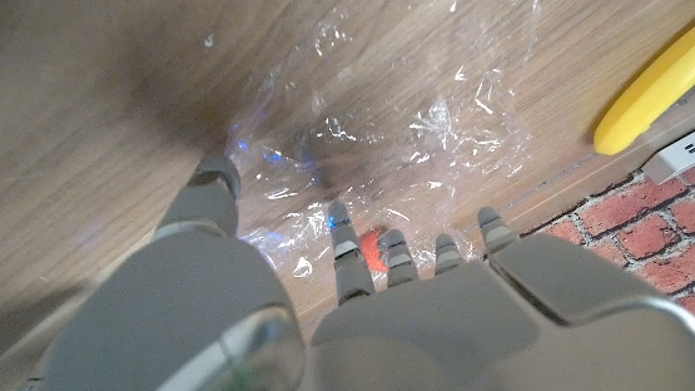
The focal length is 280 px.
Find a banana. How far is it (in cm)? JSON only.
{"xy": [675, 73], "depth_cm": 22.9}
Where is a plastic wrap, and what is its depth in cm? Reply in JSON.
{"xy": [387, 124], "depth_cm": 16.7}
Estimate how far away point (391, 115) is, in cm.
16.4
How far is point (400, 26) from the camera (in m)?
0.123
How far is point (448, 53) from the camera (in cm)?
14.5
